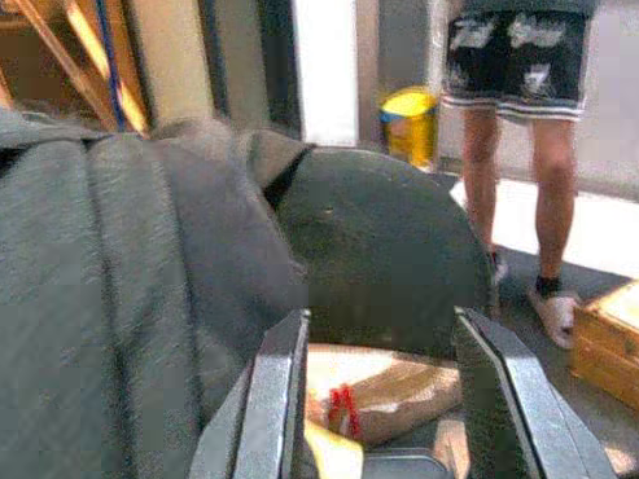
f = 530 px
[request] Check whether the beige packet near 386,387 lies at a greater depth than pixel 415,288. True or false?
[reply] true
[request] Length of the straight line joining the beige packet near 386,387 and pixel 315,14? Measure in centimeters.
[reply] 69.4 centimeters
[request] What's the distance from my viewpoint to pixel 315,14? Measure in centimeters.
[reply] 97.4 centimeters
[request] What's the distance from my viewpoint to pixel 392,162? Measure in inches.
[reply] 15.9 inches
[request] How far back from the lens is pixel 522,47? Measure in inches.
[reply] 39.6 inches
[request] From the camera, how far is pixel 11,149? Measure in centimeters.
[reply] 18.0 centimeters
